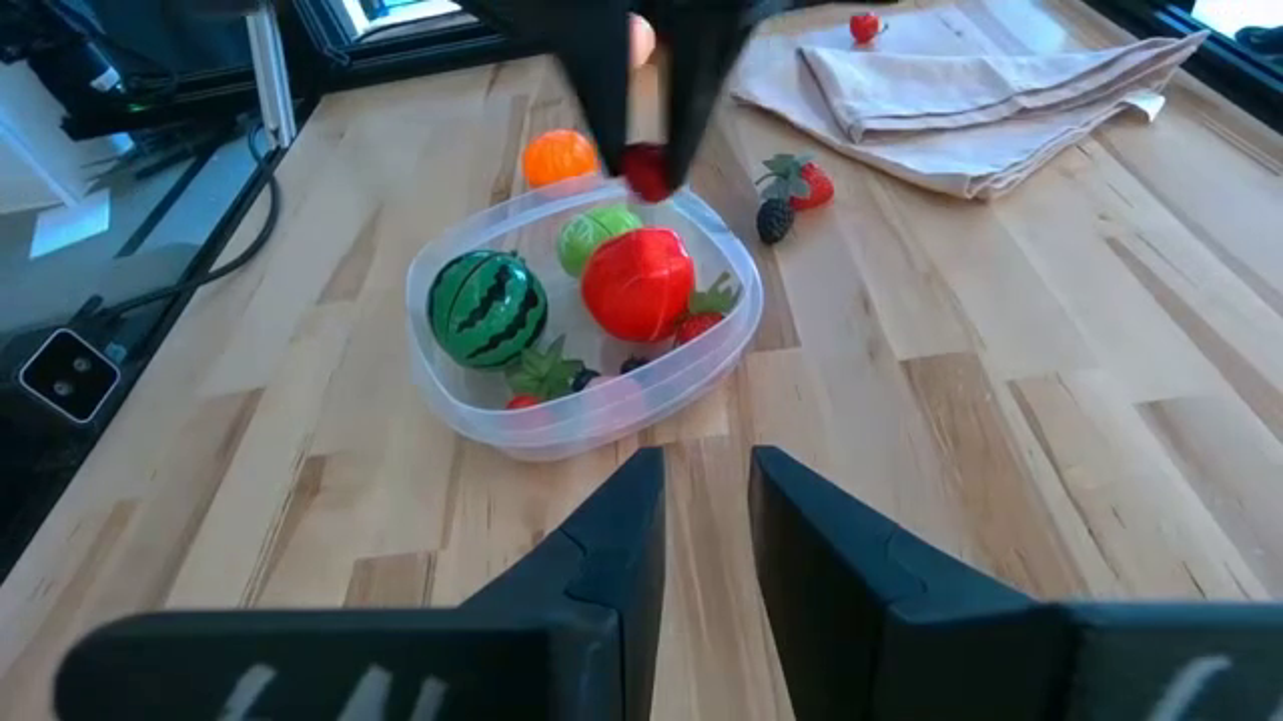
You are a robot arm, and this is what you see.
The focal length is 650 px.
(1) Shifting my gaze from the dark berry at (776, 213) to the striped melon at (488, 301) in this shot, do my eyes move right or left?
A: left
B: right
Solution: A
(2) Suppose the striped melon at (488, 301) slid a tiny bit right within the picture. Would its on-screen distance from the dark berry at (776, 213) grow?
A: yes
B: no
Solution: B
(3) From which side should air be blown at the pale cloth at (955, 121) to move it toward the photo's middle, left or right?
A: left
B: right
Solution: B
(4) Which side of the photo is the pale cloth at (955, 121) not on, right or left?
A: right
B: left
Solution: B
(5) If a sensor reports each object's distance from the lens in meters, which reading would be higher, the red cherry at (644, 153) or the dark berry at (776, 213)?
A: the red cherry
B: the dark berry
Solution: B
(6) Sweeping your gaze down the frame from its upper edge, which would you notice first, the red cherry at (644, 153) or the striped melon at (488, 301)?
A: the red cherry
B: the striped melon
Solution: A
